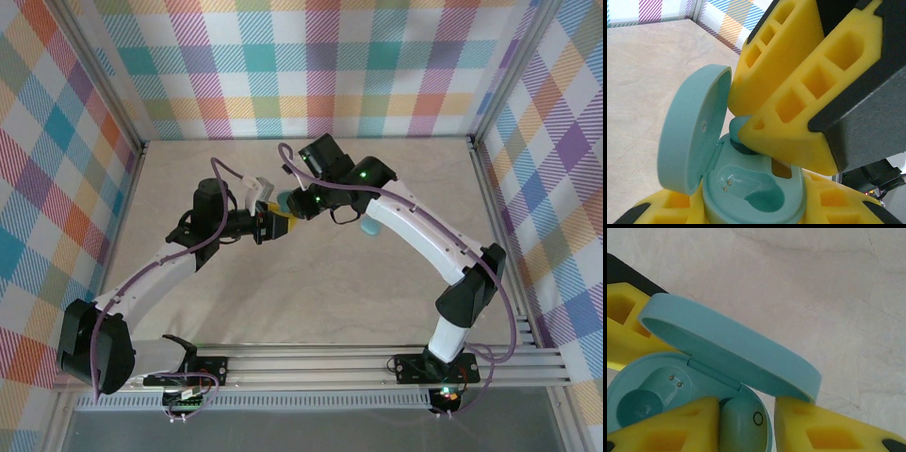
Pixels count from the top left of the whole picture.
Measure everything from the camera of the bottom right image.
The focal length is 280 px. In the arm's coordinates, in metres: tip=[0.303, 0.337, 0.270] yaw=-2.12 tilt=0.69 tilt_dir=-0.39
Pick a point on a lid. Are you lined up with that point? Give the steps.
Lid: pixel (729, 347)
Spot straight below the gripper: (745, 411)
Offset right in the picture ≈ -0.001 m
Offset up in the picture ≈ 0.019 m
Picture right, in the arm's axes = (cos(yaw), sin(yaw)) = (cos(-2.12), sin(-2.12)) = (-0.522, -0.853)
Picture up, in the arm's axes = (-sin(yaw), cos(yaw)) = (0.853, -0.522)
Move = offset right × picture right + offset up × picture up = -0.001 × (-0.522, -0.853) + 0.019 × (0.853, -0.522) = (0.017, -0.009) m
Goal = tip + move = (0.303, 0.337) + (0.017, -0.009) = (0.320, 0.328) m
Distance to move = √(0.017² + (-0.009)²) = 0.019 m
Lined up (within 0.02 m)? 0.019 < 0.02, so yes
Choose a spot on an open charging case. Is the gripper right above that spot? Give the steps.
Open charging case: pixel (609, 406)
Spot straight below the gripper: (745, 411)
Offset right in the picture ≈ -0.043 m
Offset up in the picture ≈ 0.002 m
Picture right, in the arm's axes = (cos(yaw), sin(yaw)) = (cos(-2.12), sin(-2.12)) = (-0.522, -0.853)
Picture up, in the arm's axes = (-sin(yaw), cos(yaw)) = (0.853, -0.522)
Move = offset right × picture right + offset up × picture up = -0.043 × (-0.522, -0.853) + 0.002 × (0.853, -0.522) = (0.024, 0.036) m
Goal = tip + move = (0.303, 0.337) + (0.024, 0.036) = (0.327, 0.373) m
Distance to move = √(0.024² + 0.036²) = 0.043 m
Lined up (within 0.02 m)? 0.043 ≥ 0.02, so no
